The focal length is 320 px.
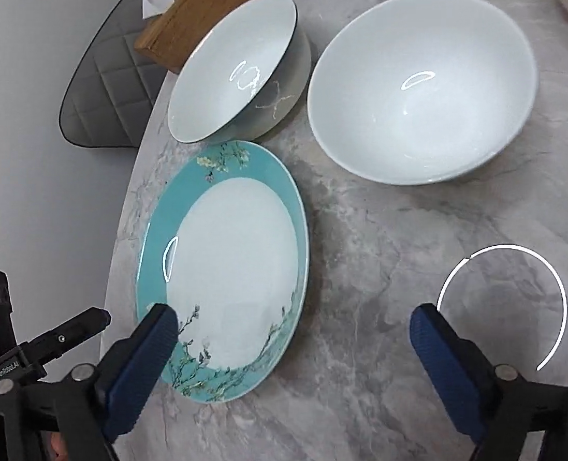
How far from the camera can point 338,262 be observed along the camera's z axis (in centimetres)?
20.0

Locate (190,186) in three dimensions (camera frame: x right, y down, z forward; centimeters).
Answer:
(-8.9, -4.2, 29.1)

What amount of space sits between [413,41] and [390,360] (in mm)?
186

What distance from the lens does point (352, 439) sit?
0.162 meters

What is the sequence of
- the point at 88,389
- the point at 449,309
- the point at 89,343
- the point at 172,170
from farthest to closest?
the point at 89,343, the point at 172,170, the point at 449,309, the point at 88,389

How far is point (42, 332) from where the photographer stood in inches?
25.59

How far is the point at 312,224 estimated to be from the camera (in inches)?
8.65

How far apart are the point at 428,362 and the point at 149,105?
32.03 inches

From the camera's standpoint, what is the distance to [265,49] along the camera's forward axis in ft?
0.934

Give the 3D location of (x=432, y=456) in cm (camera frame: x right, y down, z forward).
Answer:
(8.2, 12.8, 13.0)

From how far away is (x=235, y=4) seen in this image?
1.143 feet

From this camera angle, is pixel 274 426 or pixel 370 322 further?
pixel 274 426

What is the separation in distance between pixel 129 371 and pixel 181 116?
0.839 feet

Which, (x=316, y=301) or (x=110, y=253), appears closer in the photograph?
(x=316, y=301)

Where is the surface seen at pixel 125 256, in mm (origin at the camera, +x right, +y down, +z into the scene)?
(-220, 37, 402)

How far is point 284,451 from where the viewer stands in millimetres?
188

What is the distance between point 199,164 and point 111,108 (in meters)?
0.579

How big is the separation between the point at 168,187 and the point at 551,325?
320 millimetres

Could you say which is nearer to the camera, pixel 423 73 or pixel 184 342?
pixel 423 73

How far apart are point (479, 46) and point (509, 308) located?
0.137m

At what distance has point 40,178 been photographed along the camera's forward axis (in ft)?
2.149

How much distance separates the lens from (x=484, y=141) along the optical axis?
0.461 feet

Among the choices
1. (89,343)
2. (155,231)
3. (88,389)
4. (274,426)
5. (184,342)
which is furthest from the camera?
(89,343)
